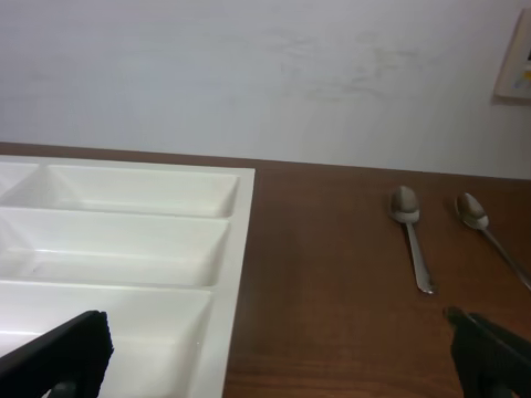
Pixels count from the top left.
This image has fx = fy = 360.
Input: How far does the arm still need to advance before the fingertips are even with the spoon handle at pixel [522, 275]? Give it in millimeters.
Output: 251
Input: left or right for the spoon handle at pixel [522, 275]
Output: right
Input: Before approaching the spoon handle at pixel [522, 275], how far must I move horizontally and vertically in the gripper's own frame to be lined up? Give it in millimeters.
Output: right: 267; down: 169
